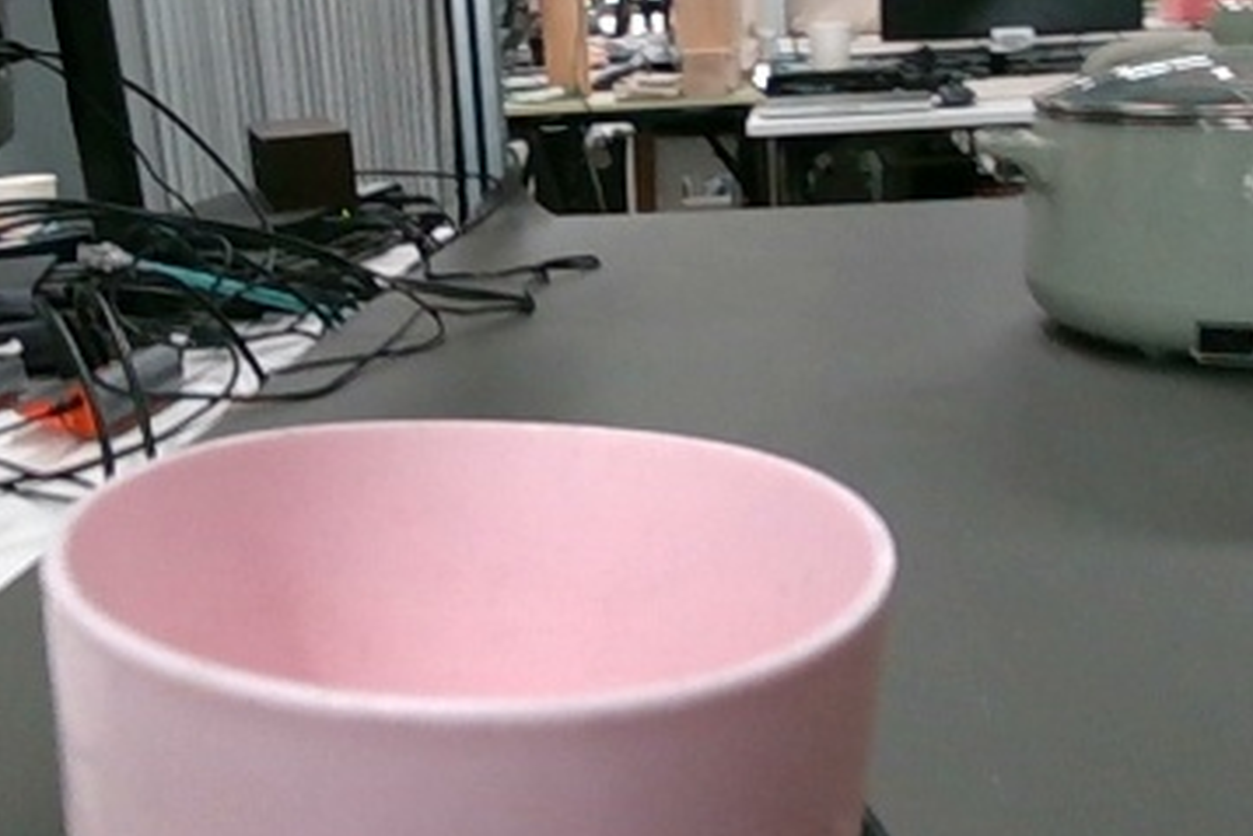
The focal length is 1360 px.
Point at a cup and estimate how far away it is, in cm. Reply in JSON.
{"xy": [463, 757], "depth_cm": 8.0}
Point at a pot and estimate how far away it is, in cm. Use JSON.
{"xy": [1240, 204], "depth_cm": 69.5}
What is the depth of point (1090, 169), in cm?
75.0
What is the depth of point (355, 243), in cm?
120.1
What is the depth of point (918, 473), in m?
0.610
